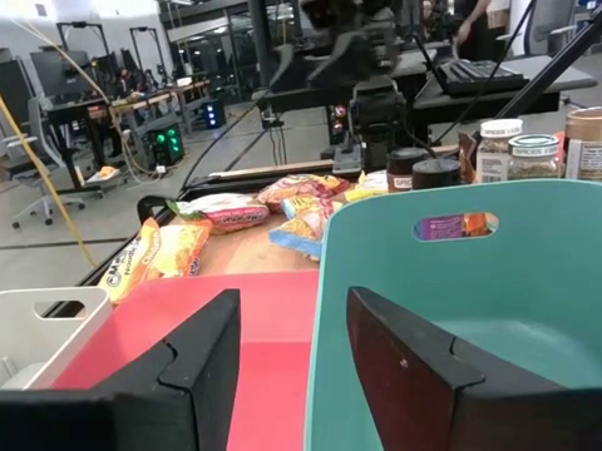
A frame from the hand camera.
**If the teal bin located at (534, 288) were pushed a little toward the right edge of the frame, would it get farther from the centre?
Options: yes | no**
yes

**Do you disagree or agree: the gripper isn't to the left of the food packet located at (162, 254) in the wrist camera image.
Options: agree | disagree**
agree

